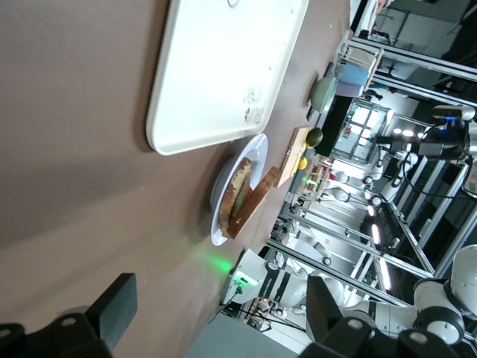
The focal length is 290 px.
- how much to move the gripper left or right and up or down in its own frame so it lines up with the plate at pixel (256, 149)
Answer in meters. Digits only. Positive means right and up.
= (0.037, 0.089)
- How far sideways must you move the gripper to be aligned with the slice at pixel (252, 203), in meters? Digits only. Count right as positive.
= 0.027
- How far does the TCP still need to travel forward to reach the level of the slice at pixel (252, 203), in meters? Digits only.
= 0.277
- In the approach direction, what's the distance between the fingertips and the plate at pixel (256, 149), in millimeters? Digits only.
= 371
